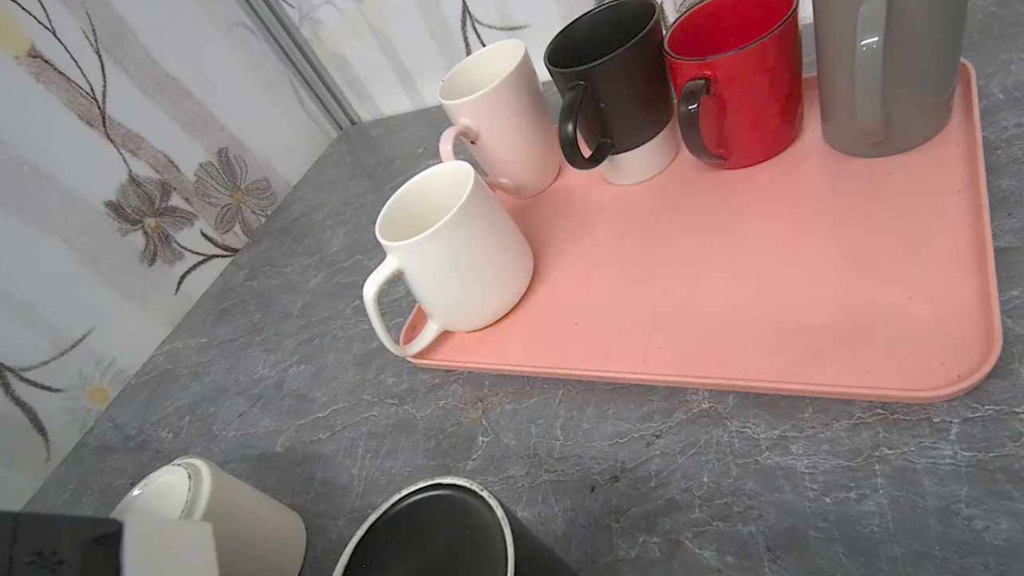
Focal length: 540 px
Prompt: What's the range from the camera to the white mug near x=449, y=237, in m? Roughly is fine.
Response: about 0.35m

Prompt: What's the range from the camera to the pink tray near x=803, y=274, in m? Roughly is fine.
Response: about 0.32m

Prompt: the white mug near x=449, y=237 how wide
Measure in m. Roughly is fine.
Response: about 0.11m

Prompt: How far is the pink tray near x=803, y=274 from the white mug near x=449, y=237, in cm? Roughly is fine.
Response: about 22cm

